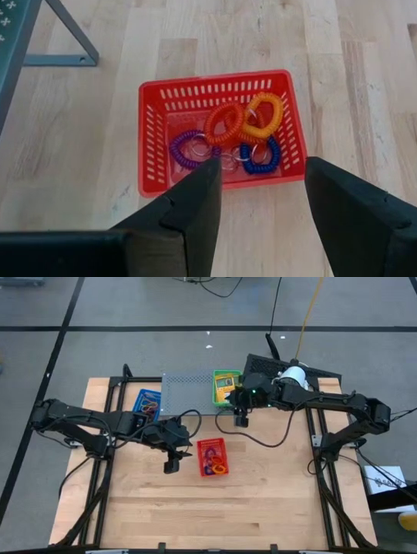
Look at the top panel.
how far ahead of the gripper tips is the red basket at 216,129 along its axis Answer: Something like 0.206 m.
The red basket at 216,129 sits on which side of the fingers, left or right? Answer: I'd say left.
